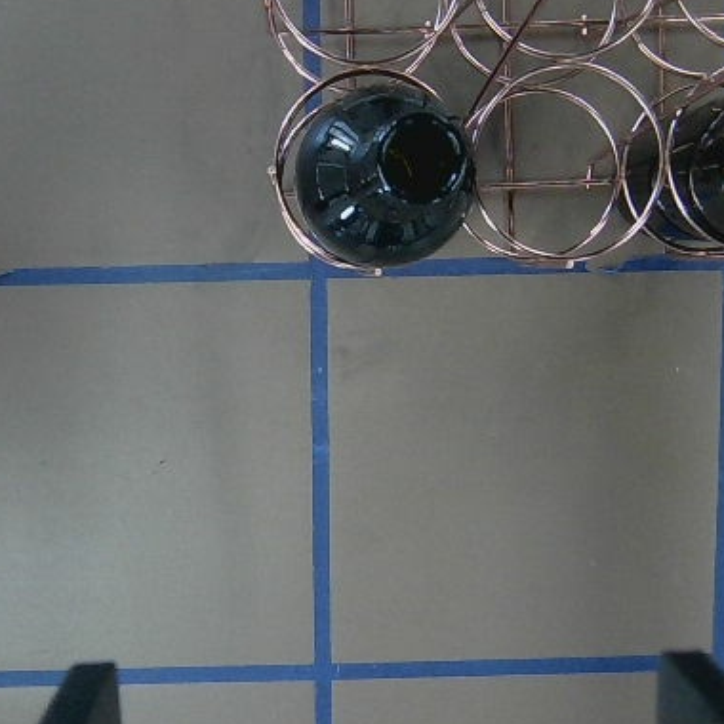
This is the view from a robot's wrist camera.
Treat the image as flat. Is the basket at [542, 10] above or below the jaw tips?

The basket at [542, 10] appears above the jaw tips in the image.

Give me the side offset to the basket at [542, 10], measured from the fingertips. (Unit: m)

The horizontal offset in the image from the tool tip to the basket at [542, 10] is 0.11 m to the right.

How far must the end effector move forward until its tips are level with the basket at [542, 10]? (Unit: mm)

Counting only the direction the gripper points, the basket at [542, 10] is ahead of the jaw tips by 353 mm.

